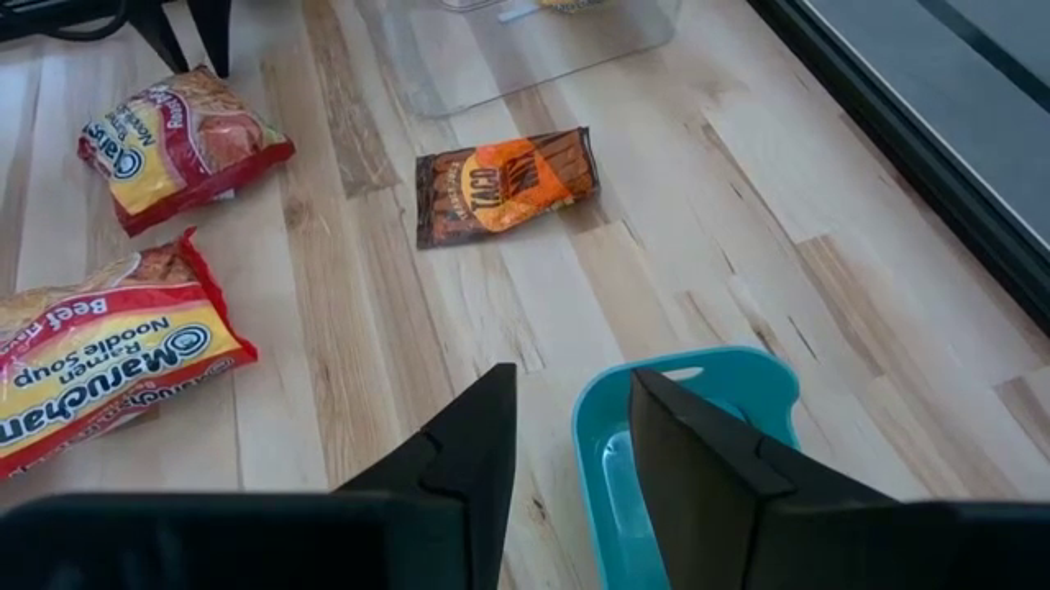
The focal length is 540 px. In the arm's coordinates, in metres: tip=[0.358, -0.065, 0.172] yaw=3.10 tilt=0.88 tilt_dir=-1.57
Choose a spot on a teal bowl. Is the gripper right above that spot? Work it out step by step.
Teal bowl: at (620, 505)
Spot straight below the gripper: (565, 512)
Error right in the image ≈ 0.029 m
Error up in the image ≈ 0.003 m
Image right, in the arm's axes = (cos(yaw), sin(yaw)) = (cos(3.10), sin(3.10)) = (-0.999, 0.042)
Image up, in the arm's axes = (-sin(yaw), cos(yaw)) = (-0.042, -0.999)
Move = error right · image right + error up · image up = 0.029 · (-0.999, 0.042) + 0.003 · (-0.042, -0.999) = (-0.029, -0.002) m
Goal = tip + move = (0.358, -0.065) + (-0.029, -0.002) = (0.329, -0.067) m
Length of the move = √((-0.029)² + (-0.002)²) = 0.029 m
Lined up (within 0.02 m)? 0.029 ≥ 0.02, so no
